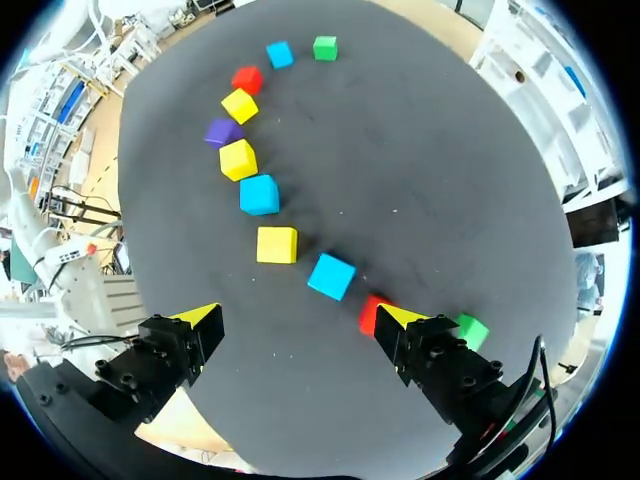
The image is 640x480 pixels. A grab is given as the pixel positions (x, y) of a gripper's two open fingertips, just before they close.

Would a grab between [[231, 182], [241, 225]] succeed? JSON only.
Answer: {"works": false, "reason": "slips"}

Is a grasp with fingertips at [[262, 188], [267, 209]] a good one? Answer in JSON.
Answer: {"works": false, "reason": "too_narrow"}

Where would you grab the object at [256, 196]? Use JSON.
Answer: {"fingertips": [[238, 203], [290, 192]]}

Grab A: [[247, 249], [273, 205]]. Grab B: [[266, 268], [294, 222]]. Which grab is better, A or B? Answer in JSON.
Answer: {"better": "B", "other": "slips"}

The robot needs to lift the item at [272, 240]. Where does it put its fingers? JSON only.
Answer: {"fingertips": [[255, 246], [308, 247]]}

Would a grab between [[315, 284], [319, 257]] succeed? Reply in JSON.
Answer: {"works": false, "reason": "too_narrow"}

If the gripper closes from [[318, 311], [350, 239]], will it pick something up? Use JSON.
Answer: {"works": true}

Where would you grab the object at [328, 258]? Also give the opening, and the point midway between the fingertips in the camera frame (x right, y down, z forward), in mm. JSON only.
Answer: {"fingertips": [[306, 262], [357, 287]], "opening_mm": 52, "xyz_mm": [23, 38, 189]}

